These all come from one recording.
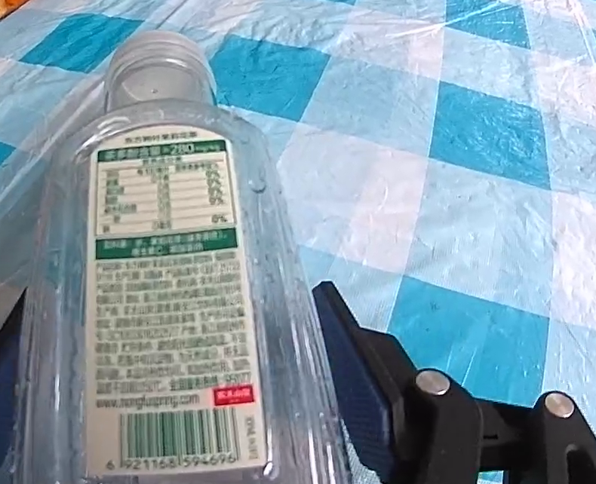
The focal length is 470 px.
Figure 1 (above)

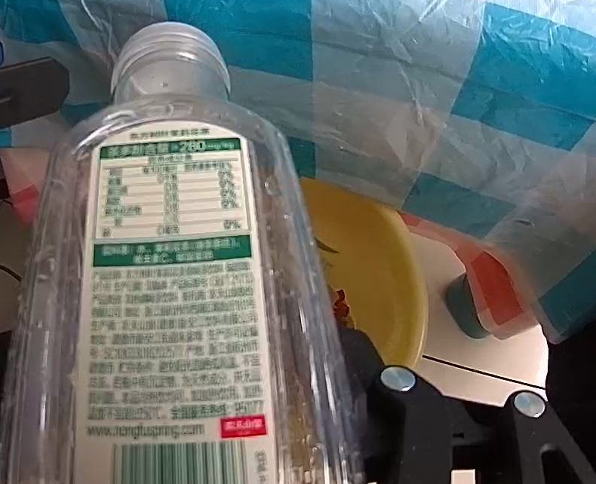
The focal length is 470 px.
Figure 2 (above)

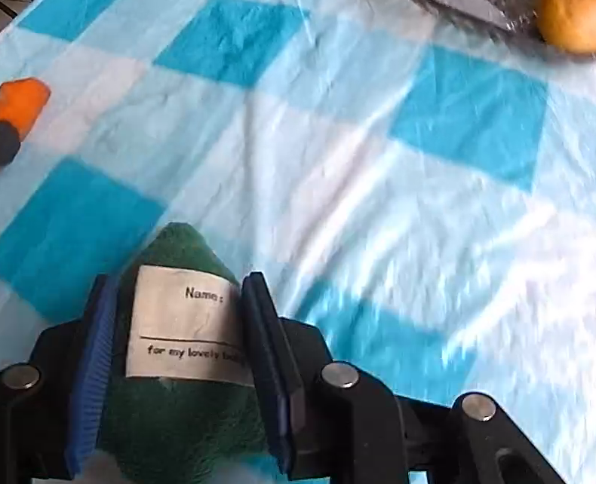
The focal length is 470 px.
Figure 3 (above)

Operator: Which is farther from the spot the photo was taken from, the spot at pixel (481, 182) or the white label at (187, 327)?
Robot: the spot at pixel (481, 182)
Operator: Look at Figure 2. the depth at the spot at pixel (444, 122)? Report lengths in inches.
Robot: 6.7 in
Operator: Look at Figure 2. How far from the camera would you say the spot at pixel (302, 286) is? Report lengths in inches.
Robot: 3.1 in
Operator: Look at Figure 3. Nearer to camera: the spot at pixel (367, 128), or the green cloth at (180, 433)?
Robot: the green cloth at (180, 433)
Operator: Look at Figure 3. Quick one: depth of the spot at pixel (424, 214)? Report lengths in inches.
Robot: 5.2 in
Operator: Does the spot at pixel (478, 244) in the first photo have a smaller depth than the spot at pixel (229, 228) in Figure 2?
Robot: no
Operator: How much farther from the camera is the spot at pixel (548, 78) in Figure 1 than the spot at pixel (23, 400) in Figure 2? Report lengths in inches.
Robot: 6.0 in
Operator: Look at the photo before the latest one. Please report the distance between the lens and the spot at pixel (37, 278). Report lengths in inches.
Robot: 2.8 in
